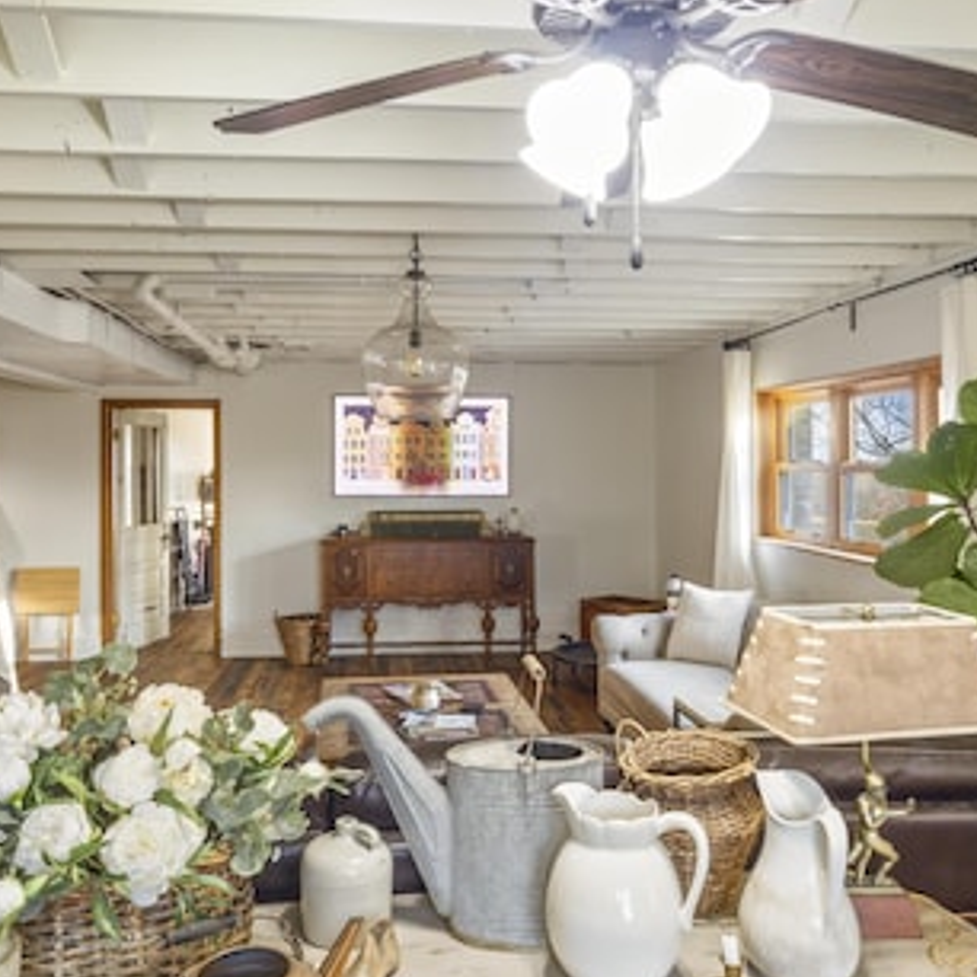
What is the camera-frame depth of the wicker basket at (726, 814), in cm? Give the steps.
Opposite edges: (700, 729), (700, 919)
Real size across the view ≈ 27.5 cm
Apparent size = 919 - 729 = 190 px
Focal length ≈ 1040 px
Distance from the camera = focal length · real size / apparent size = 1040 · 27.5 / 190 = 150.5 cm
